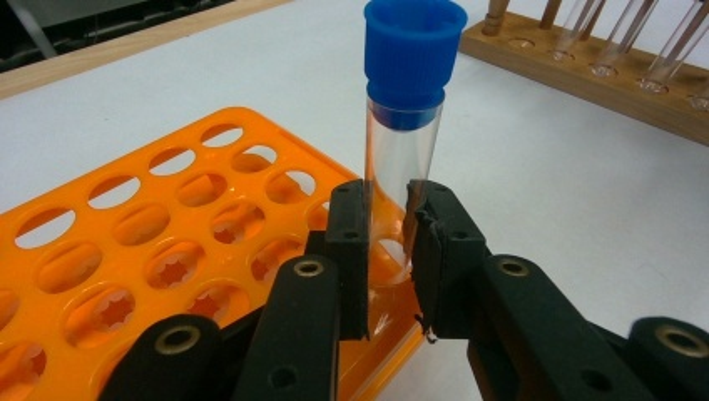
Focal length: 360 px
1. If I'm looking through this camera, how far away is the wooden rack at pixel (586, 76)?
244 millimetres
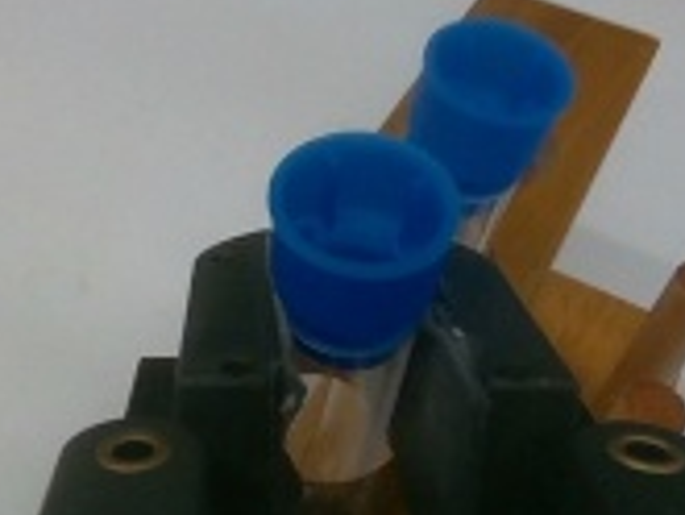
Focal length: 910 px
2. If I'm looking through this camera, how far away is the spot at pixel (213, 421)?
74 millimetres
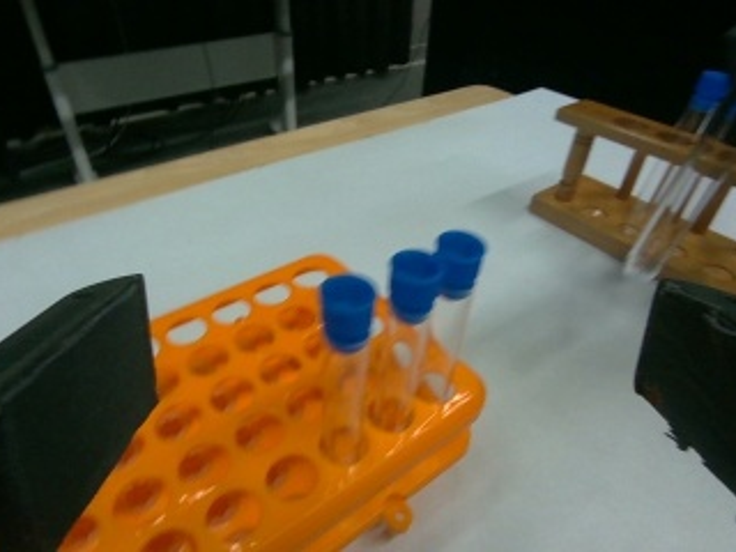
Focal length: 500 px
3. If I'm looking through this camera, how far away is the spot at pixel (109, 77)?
1508 millimetres
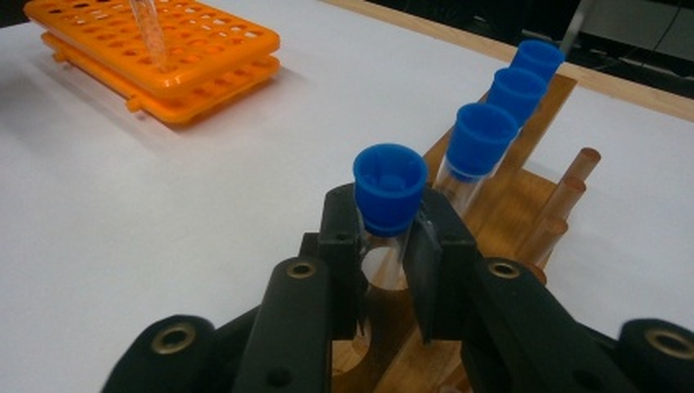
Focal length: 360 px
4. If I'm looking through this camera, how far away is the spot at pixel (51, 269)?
203 millimetres
